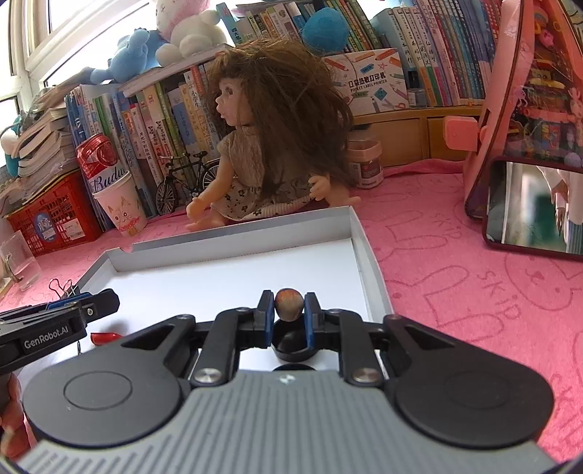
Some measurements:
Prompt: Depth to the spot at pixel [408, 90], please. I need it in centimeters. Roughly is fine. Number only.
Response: 33

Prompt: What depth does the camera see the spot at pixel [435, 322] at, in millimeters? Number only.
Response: 151

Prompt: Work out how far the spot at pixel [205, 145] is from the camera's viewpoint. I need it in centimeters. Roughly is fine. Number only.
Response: 43

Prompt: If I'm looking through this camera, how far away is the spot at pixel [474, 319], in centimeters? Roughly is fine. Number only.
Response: 14

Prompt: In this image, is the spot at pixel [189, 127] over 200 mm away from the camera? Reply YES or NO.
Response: YES.

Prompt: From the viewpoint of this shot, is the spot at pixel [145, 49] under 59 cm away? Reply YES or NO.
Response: YES.

